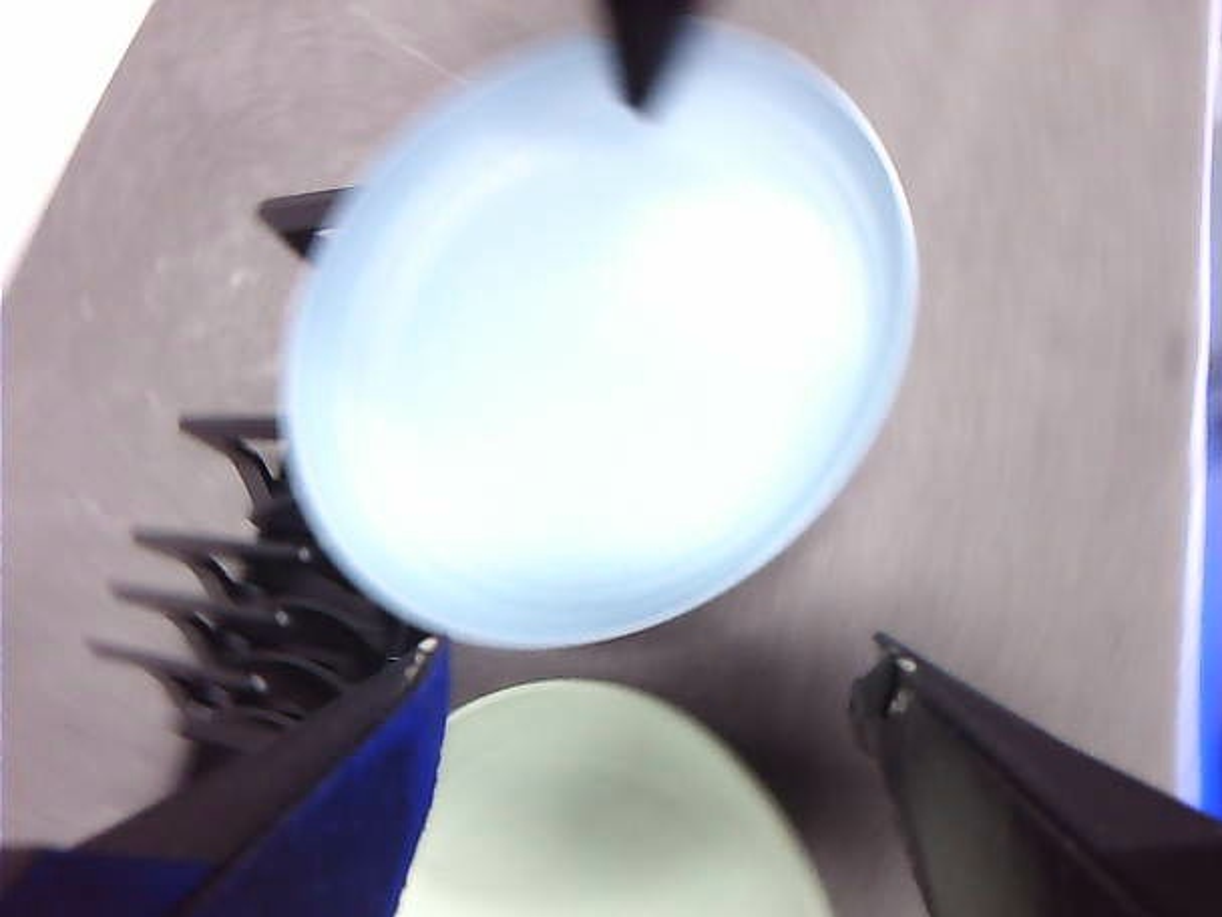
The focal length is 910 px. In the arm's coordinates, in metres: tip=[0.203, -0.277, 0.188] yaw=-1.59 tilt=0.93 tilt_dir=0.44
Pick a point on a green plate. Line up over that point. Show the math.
Green plate: at (595, 833)
Going straight down, the gripper lands at: (987, 820)
Offset right in the picture ≈ -0.130 m
Offset up in the picture ≈ 0.002 m
Picture right, in the arm's axes = (cos(yaw), sin(yaw)) = (cos(-1.59), sin(-1.59)) = (-0.019, -1.000)
Picture up, in the arm's axes = (-sin(yaw), cos(yaw)) = (1.000, -0.019)
Move = offset right * picture right + offset up * picture up = -0.130 * (-0.019, -1.000) + 0.002 * (1.000, -0.019) = (0.004, 0.130) m
New position = tip + move = (0.203, -0.277) + (0.004, 0.130) = (0.207, -0.147) m
Length of the move = sqrt(0.004^2 + 0.130^2) = 0.130 m
Lined up to begin with (within 0.02 m)? 0.130 >= 0.02, so no
